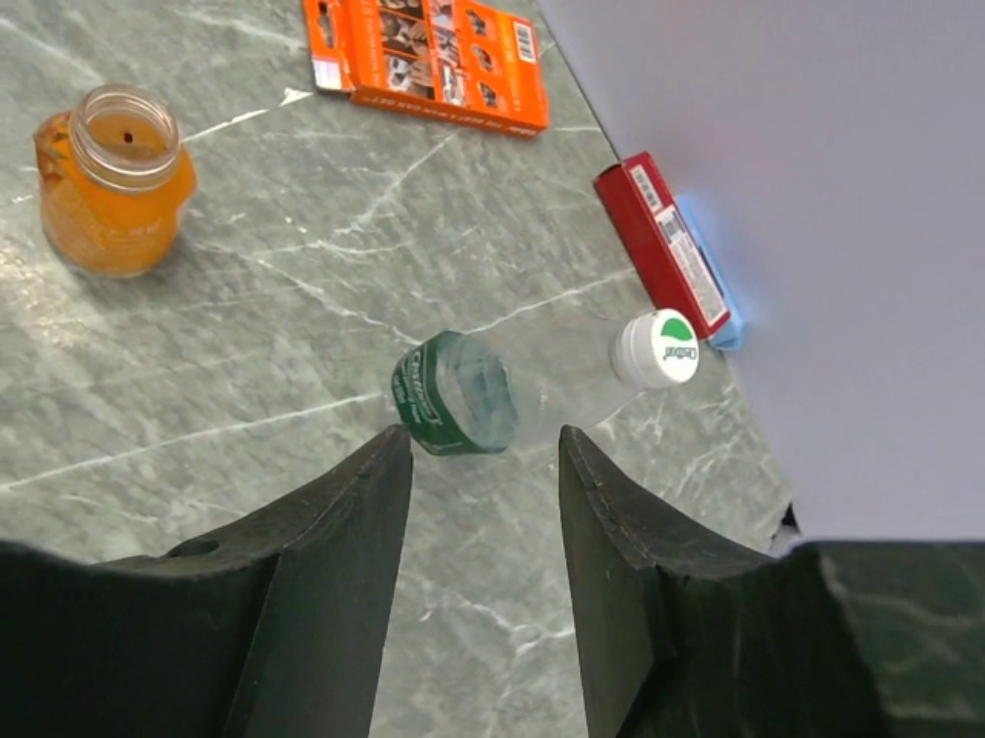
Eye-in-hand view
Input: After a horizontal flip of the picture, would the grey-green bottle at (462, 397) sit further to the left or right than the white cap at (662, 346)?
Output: right
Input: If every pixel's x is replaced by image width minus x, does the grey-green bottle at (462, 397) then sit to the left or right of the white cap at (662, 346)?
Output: right
